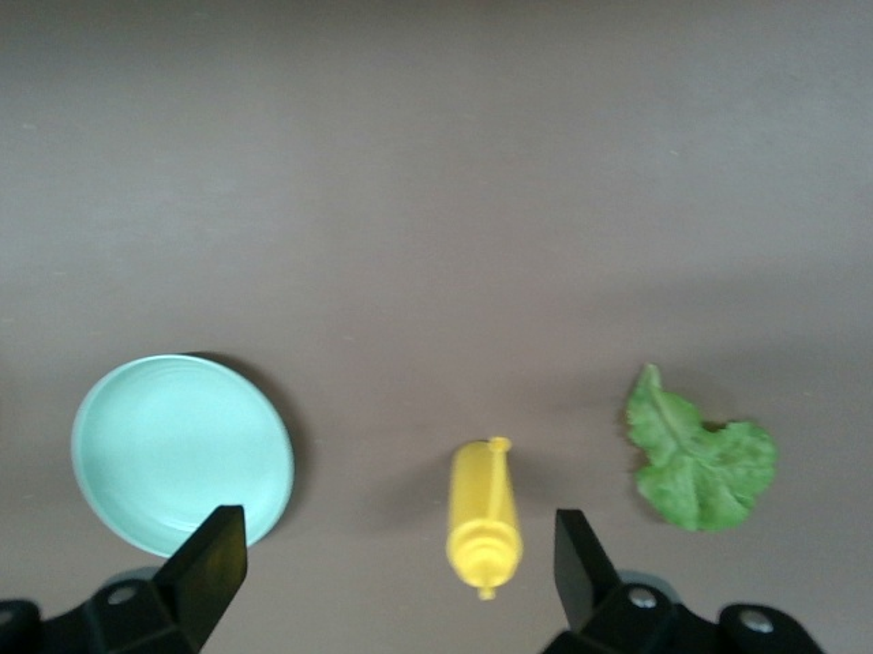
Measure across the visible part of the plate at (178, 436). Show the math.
Physical span ≈ 20.1 cm
Opposite edges: (73, 468), (288, 437)
Apparent span = √((288 − 73)² + (468 − 437)²) = 217 px
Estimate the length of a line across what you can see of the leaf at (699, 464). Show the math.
Physical span ≈ 13.6 cm
Opposite edges: (628, 424), (755, 497)
Apparent span = √((755 − 628)² + (497 − 424)²) = 146 px
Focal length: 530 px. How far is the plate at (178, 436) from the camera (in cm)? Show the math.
Distance from the camera = focal length × physical span / apparent span = 530 × 20.1 / 217 = 49.1 cm
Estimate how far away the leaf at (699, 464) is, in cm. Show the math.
Distance from the camera = focal length × physical span / apparent span = 530 × 13.6 / 146 = 49.4 cm
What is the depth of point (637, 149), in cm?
42.8
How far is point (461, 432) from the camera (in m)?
0.481
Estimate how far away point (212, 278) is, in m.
0.464
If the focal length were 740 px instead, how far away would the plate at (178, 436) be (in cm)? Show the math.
Distance from the camera = focal length × physical span / apparent span = 740 × 20.1 / 217 = 68.5 cm
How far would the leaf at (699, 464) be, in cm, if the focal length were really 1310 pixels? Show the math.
Distance from the camera = focal length × physical span / apparent span = 1310 × 13.6 / 146 = 122.0 cm
